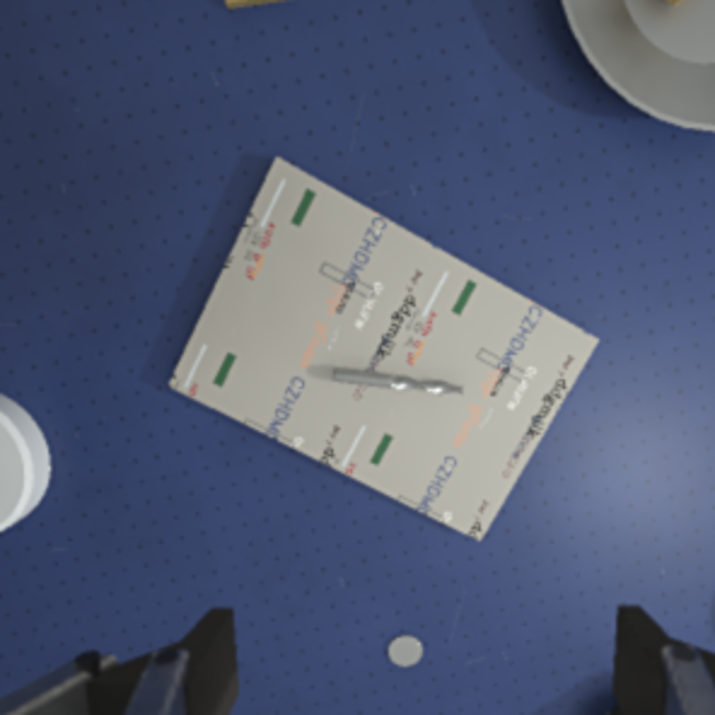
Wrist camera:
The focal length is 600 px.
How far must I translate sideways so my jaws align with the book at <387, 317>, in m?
left 0.021
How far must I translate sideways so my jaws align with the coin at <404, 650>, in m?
left 0.013
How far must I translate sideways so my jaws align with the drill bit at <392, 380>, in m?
left 0.019
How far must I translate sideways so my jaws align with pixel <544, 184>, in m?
right 0.069
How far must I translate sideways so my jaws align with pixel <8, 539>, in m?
left 0.259
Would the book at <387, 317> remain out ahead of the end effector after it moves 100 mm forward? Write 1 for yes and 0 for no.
1
